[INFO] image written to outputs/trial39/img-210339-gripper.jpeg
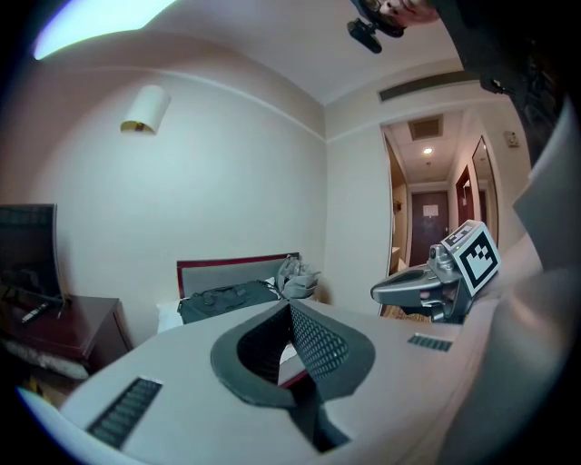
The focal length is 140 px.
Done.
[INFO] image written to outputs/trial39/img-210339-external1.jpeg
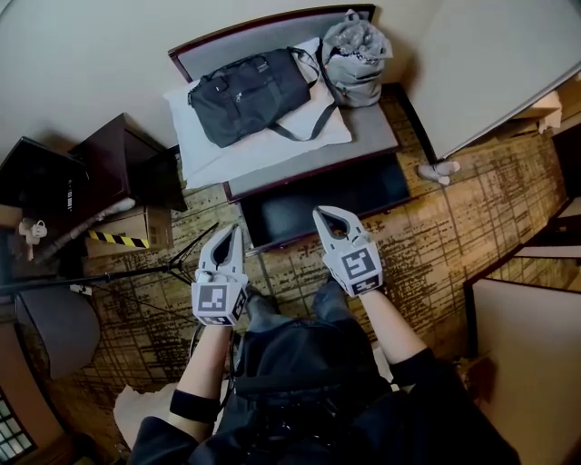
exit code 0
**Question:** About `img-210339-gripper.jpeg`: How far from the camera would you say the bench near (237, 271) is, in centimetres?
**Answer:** about 83.1 cm

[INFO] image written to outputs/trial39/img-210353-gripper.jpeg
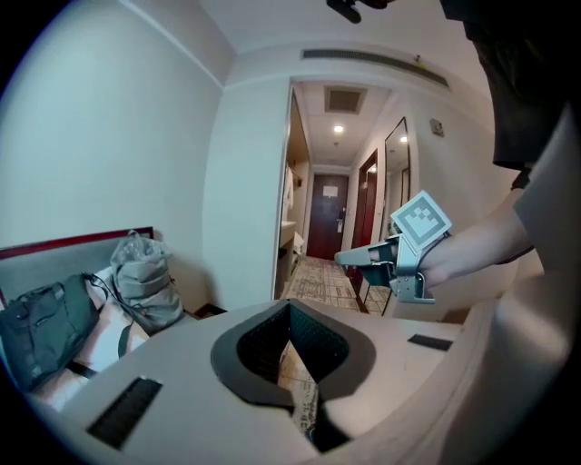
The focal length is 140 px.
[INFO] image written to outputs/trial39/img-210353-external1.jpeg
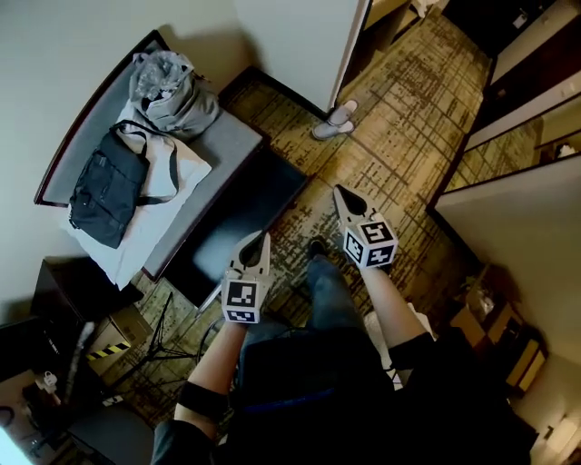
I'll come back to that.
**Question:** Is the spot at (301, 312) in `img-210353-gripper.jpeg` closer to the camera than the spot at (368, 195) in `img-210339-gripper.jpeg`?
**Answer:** yes

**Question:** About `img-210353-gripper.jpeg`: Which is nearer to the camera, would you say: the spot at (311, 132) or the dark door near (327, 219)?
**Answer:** the spot at (311, 132)

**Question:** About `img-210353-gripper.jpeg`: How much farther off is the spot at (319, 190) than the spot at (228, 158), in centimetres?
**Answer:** about 211.8 cm

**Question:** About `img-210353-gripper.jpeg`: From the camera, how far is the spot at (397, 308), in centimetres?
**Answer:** about 78.9 cm

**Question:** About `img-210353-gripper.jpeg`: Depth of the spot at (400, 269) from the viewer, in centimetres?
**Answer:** about 15.0 cm

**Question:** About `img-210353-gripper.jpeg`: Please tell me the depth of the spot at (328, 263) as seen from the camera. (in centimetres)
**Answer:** about 296.7 cm

